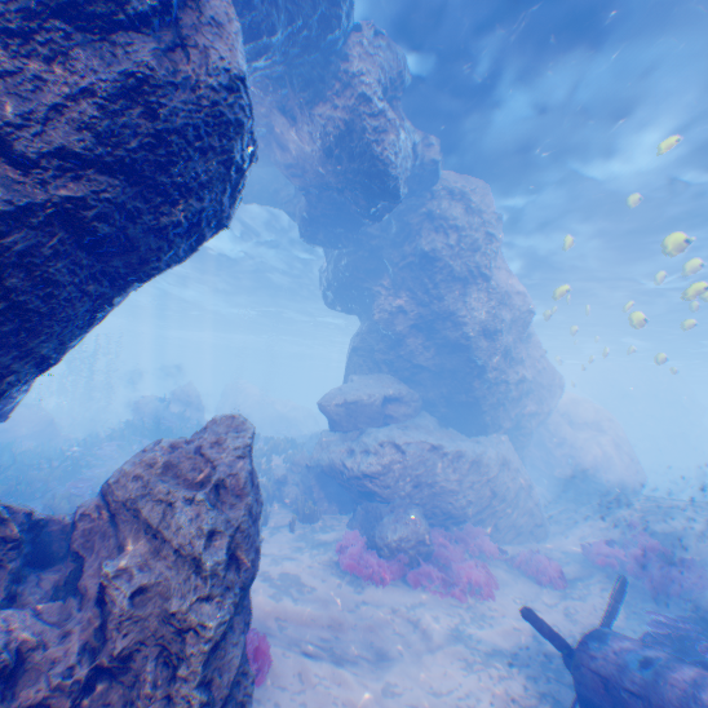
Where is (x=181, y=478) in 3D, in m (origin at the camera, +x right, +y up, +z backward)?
(-2.13, -1.52, -5.08)

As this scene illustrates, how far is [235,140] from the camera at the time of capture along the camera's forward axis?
4.89 m

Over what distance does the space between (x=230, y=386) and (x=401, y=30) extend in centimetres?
3368

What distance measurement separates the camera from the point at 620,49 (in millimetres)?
9484

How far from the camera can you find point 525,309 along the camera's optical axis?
15.9 meters

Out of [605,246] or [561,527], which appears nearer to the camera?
[561,527]

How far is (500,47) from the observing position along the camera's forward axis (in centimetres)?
969

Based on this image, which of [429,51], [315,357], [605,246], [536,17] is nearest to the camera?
[536,17]

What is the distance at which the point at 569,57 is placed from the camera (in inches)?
386

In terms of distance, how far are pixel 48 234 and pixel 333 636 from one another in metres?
8.25

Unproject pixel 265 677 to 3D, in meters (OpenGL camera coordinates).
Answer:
(-1.39, -5.02, -6.57)

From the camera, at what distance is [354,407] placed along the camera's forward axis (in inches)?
588

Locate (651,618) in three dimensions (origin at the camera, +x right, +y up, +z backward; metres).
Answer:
(6.98, -6.18, -10.16)

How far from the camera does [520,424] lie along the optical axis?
59.2 ft

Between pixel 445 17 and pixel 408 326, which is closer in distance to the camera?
pixel 445 17

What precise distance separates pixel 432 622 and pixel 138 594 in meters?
7.33

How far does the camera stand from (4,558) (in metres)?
4.48

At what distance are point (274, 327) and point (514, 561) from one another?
40133mm

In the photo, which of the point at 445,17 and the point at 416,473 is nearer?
the point at 445,17

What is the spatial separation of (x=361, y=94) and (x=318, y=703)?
445 inches

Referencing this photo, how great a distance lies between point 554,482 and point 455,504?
12.0 metres

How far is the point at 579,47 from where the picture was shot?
31.2ft

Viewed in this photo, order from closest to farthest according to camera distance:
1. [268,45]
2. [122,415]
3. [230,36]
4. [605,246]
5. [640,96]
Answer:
[230,36], [268,45], [640,96], [605,246], [122,415]
